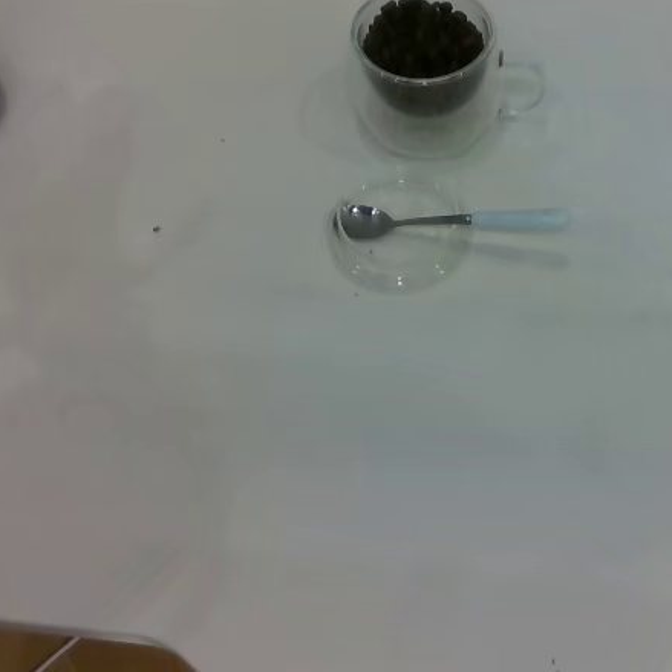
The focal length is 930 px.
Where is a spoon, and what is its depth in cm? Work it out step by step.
Pixel: (362, 221)
Opposite edges: (334, 221), (562, 226)
Apparent size = sqrt((562 - 334)^2 + (226 - 221)^2) = 228 px
Real size: about 14.1 cm
Distance from the camera = focal length * real size / apparent size = 930 * 14.1 / 228 = 57.5 cm
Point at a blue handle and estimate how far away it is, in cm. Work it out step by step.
Pixel: (551, 219)
Opposite edges: (472, 219), (568, 219)
Apparent size = 568 - 472 = 96 px
Real size: about 6.0 cm
Distance from the camera = focal length * real size / apparent size = 930 * 6.0 / 96 = 58.1 cm
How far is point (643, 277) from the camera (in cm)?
55.8
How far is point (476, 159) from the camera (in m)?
0.60
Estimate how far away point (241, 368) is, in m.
0.52
